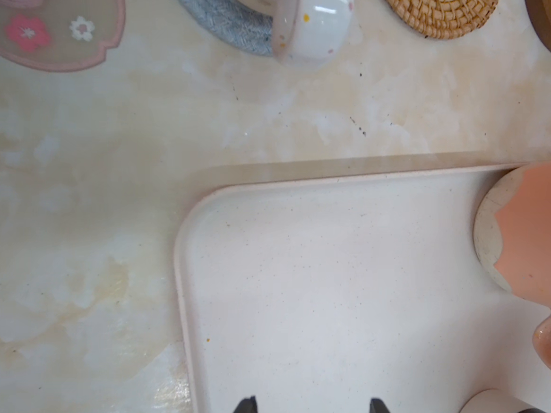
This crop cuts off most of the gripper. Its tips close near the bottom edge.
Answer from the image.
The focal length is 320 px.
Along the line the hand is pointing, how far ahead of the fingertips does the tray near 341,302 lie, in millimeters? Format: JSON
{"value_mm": 98}

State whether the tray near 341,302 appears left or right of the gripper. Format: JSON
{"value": "right"}

